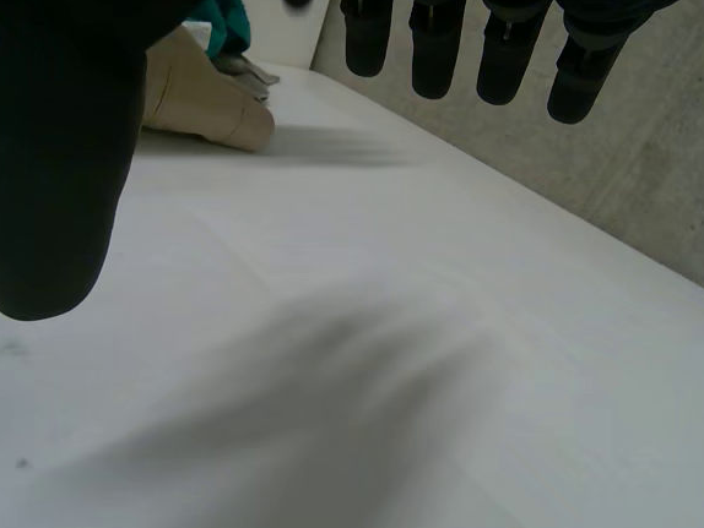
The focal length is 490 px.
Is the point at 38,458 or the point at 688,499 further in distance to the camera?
the point at 688,499

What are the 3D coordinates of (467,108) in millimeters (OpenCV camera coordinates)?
(178, -240, 748)

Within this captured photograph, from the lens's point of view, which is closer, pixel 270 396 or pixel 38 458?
pixel 38 458

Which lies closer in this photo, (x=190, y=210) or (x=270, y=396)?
(x=270, y=396)

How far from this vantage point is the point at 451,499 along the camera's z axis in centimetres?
19.3

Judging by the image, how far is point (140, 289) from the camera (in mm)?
231

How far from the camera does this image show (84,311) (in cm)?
20.7

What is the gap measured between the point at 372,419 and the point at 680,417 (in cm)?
22.3

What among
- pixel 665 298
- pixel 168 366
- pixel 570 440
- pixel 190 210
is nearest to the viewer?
pixel 168 366

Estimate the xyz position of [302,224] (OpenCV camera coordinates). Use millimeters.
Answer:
(-36, -28, 350)

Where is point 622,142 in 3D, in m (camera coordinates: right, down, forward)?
(0.347, -0.156, 0.623)

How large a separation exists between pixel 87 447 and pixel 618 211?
66.8 cm

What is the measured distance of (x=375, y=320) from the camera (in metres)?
0.278

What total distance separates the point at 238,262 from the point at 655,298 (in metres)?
0.430

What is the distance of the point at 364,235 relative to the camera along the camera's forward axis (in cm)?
36.9

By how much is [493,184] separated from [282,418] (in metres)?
0.534

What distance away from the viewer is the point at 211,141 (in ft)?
1.410

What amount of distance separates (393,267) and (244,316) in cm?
13.2

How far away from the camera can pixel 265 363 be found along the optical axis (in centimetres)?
21.9

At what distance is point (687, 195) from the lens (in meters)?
0.590

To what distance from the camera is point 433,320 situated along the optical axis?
0.300 metres

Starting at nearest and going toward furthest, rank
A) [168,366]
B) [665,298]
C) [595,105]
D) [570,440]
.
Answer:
[168,366], [570,440], [665,298], [595,105]

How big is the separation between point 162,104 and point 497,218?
1.148ft
